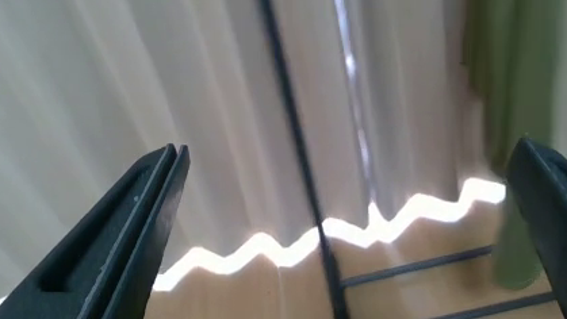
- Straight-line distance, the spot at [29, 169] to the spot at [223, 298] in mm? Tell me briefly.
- The distance is about 564 millimetres.
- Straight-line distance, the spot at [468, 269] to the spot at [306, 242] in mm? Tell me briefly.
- The distance is about 421 millimetres.
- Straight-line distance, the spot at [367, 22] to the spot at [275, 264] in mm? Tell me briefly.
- The distance is about 688 millimetres.
